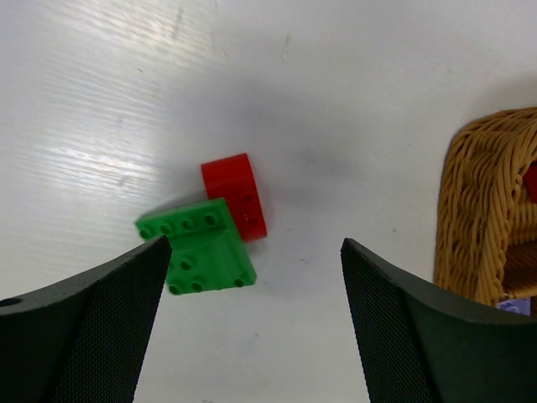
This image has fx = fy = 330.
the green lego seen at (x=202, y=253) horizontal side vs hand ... left
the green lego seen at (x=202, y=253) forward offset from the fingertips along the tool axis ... 2cm
